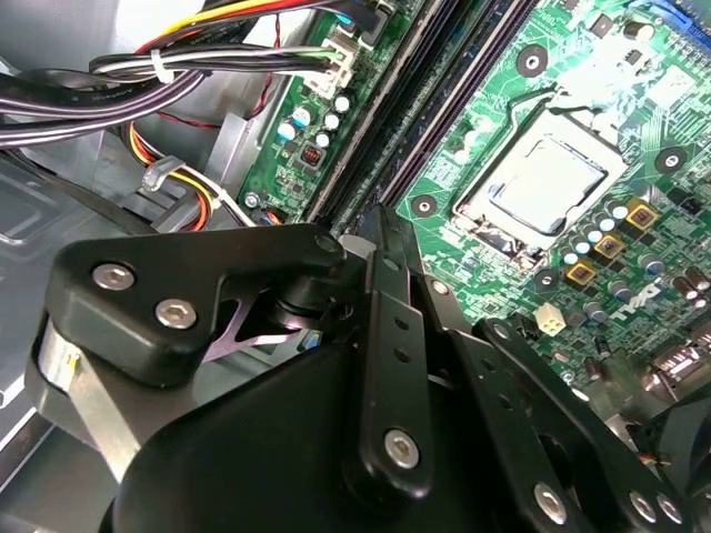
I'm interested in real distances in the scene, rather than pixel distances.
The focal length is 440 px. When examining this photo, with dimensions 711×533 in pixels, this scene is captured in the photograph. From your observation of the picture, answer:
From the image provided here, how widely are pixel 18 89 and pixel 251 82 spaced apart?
10.1 centimetres

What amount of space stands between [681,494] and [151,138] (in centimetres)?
29.1

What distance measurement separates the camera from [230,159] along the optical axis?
0.216 metres

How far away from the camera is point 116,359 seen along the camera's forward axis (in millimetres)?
69

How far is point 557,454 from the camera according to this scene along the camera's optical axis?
0.311 ft

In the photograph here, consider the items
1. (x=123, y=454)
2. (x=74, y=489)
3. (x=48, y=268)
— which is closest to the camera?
(x=123, y=454)

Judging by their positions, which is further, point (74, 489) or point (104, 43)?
point (104, 43)

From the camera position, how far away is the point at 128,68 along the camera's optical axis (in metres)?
0.136

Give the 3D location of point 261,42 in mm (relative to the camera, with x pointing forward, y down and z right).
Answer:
(192, -97, -41)

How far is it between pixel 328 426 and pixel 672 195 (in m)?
0.199

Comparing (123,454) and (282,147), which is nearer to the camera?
(123,454)

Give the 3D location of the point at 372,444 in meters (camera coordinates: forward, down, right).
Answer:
(0.061, 0.025, 0.003)

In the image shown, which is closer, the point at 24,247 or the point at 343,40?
the point at 24,247

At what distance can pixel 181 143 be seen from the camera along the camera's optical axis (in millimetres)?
226

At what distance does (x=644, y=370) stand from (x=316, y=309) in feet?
0.722

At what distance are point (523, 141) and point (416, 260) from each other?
0.088 metres

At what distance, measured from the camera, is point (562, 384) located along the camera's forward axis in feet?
0.351

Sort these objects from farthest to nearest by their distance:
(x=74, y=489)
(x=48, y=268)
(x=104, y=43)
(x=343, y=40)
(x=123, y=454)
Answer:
(x=104, y=43) > (x=74, y=489) > (x=343, y=40) > (x=48, y=268) > (x=123, y=454)

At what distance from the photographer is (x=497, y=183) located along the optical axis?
197 mm

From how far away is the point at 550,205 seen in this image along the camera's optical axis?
19.8 centimetres

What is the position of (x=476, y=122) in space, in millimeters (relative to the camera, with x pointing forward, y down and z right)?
(188, -61, 52)

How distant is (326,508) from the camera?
0.187 feet

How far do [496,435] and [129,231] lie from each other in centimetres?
14.7
